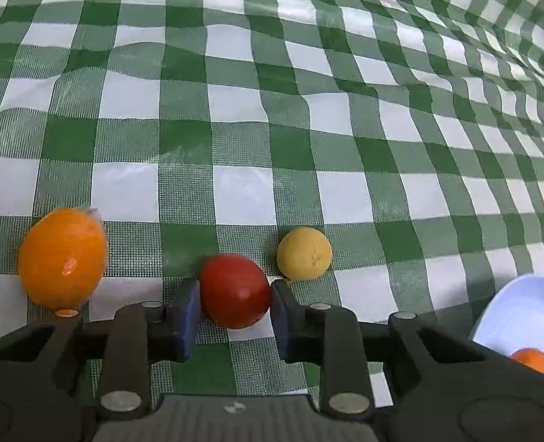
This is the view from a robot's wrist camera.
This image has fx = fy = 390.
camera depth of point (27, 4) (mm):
206
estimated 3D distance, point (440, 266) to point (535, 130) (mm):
267
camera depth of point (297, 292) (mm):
194
